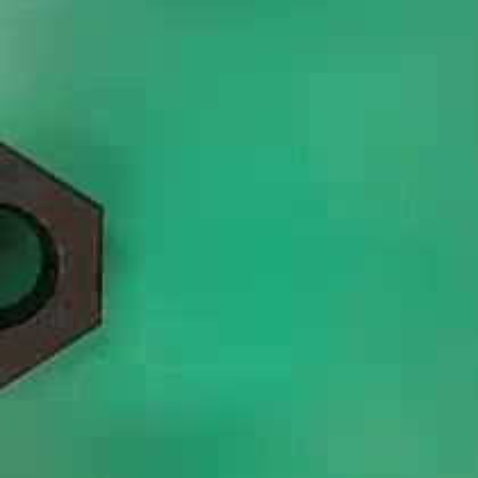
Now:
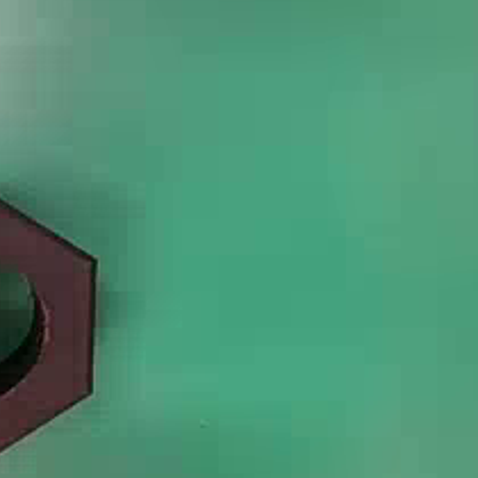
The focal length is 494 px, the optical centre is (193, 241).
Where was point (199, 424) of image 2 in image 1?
[191, 364]
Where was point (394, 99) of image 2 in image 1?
[363, 68]
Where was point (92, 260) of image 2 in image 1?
[99, 208]
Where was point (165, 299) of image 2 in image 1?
[159, 250]
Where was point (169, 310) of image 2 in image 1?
[163, 261]
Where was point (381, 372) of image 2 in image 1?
[352, 317]
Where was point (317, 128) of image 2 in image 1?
[293, 95]
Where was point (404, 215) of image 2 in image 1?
[371, 175]
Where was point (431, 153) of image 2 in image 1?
[396, 119]
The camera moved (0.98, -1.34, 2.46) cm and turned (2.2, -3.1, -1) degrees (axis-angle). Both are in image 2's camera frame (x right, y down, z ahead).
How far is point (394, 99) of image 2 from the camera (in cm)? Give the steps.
Same point in image 1: (363, 68)
Lens distortion: small
Without the rotation = (363, 68) rotated by (-2.2, 3.1, 1) degrees = (394, 89)
Parallax in y = 89 - 99 = -10 px
Pixels from centre = 89 - 241 = -152 px
Depth = (focal length * move down - pixels from centre * move ahead) / parallax = (494 * (-1.34) - (-152) * 2.46) / (-10) = (-661.96 - (-373.92)) / (-10) = -288.04 / (-10) = 28.8 cm
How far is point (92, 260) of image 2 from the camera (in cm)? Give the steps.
Same point in image 1: (99, 208)
Lens distortion: small
Without the rotation = (99, 208) rotated by (-2.2, 3.1, 1) degrees = (127, 226)
Parallax in x = 127 - 92 = 35 px
Pixels from centre = 127 - 193 = -66 px
Depth = (focal length * move right - pixels from centre * move ahead) / parallax = (494 * 0.98 - (-66) * 2.46) / 35 = (484.12 - (-162.36)) / 35 = 646.48 / 35 = 18.5 cm
